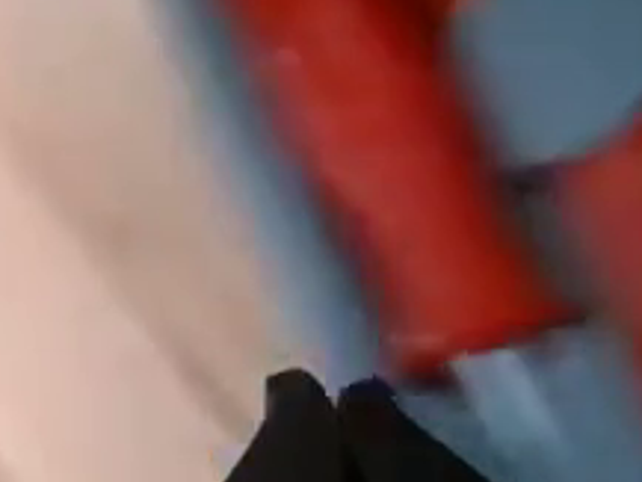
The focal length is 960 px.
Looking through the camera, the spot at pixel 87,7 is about 0.181 m away.
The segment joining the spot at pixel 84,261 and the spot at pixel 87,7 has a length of 0.049 m.
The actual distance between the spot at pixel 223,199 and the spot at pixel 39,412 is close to 0.054 m.
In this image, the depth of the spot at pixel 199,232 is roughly 0.161 m.
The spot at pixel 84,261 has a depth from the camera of 0.173 m.
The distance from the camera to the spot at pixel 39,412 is 0.173 m.
